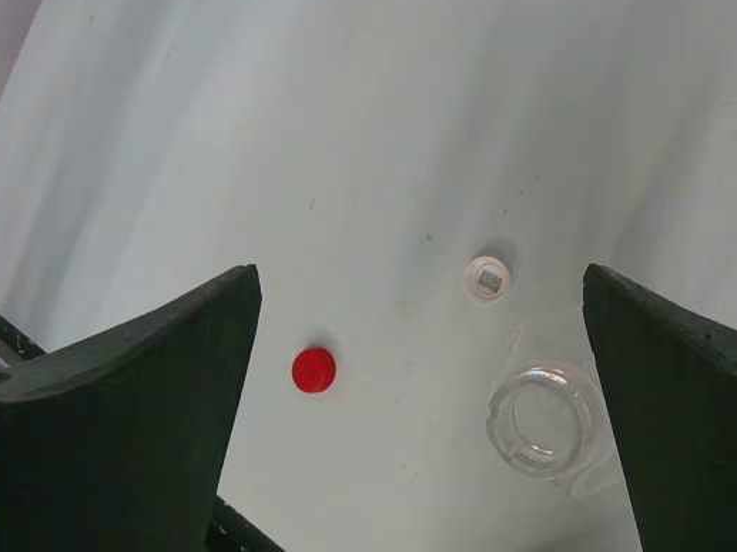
If the image is turned a quarter turn clockwise, does the red cap at column 314, row 368 end up higher or lower than the white cap at column 488, row 277?
Higher.
Would swinging the camera left bring the white cap at column 488, row 277 closer to the middle of the image?
No.
For a loop over y counting down from height-1 in top-left-origin pixel coordinates, which is reached first, the white cap at column 488, row 277 or the red cap at column 314, row 368?
The red cap.
Cropping in from just one edge, from which edge, bottom or top, would the white cap at column 488, row 277 survive longer than the red cap at column 314, row 368?
Bottom.
